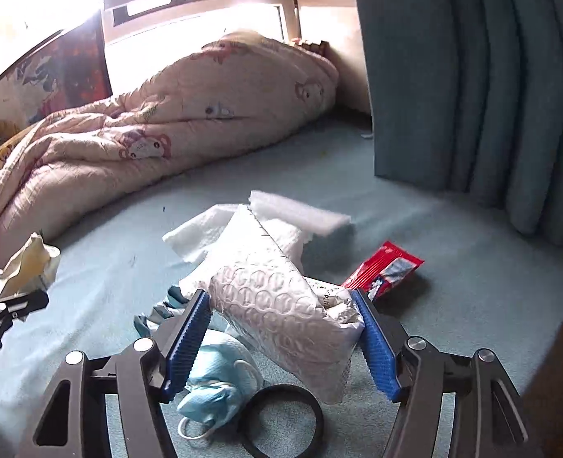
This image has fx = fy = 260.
Camera distance of point [372, 266]?

18.4 cm

Depth estimate for point [226, 64], please.

38.5 cm

Could you work out the distance between point [303, 223] and point [355, 437]?

16.8 cm

Which is at less depth: point [100, 257] or point [303, 223]?

point [303, 223]

camera to point [355, 437] distance pls

10.7 cm

For point [102, 354] and point [454, 82], which is farther from the camera?

point [454, 82]

